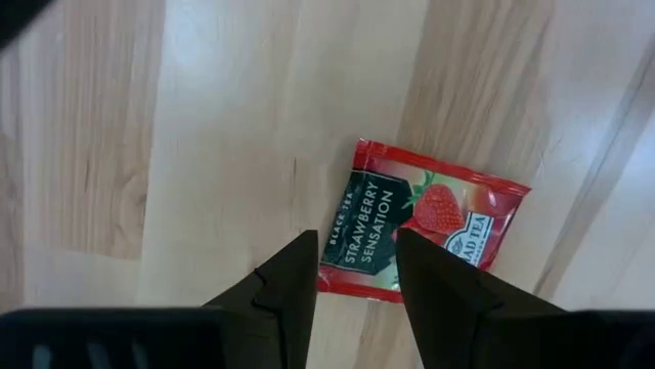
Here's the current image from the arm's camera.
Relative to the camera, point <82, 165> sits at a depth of 12.2 cm.
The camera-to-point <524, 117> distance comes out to 13.2 cm.
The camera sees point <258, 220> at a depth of 13.5 cm.
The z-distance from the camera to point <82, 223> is 12.9 cm.
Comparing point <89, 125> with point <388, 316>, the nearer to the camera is point <89, 125>.
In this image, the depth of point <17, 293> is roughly 13.5 cm.
